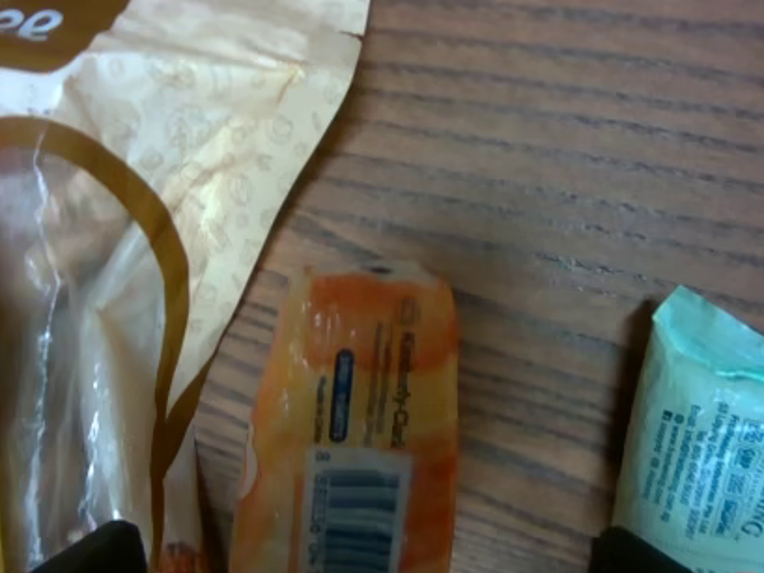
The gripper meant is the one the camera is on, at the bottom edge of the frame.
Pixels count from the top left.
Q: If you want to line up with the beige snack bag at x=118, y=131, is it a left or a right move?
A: Left
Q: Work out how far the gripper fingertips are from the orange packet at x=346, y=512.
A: About 1.2 cm
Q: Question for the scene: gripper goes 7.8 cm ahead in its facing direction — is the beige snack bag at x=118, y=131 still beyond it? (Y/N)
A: N
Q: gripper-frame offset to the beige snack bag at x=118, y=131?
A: Left 4.6 cm / up 5.9 cm / forward 4.1 cm
